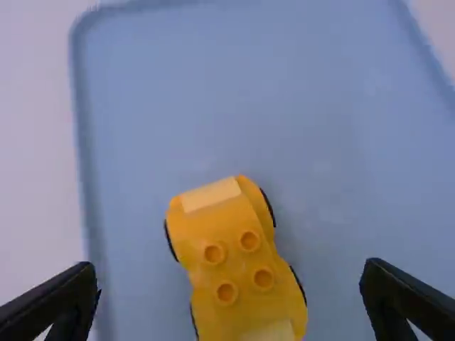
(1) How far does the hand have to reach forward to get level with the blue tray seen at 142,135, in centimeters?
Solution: About 12.5 centimeters
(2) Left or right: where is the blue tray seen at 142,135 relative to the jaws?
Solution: Left
